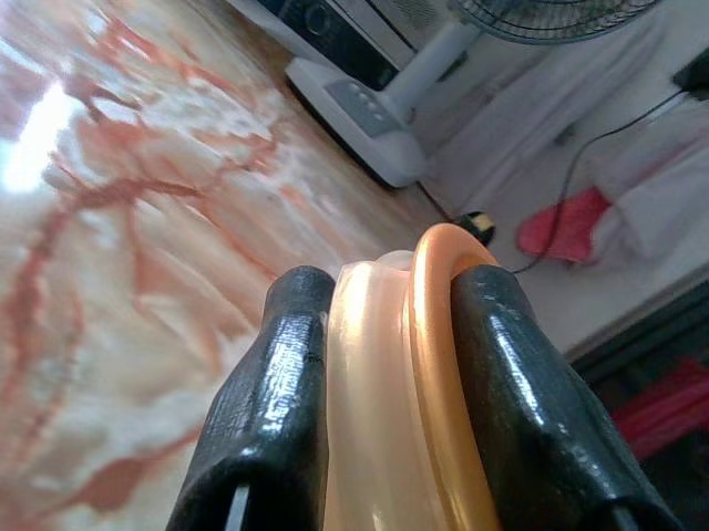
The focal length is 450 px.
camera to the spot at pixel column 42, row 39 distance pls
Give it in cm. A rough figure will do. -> It's about 28 centimeters away.
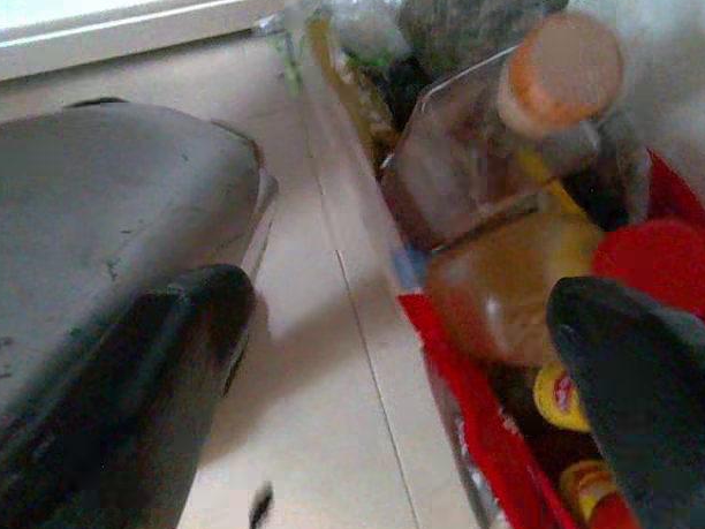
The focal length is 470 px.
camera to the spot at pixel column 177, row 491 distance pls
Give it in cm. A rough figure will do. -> It's about 7 centimeters away.
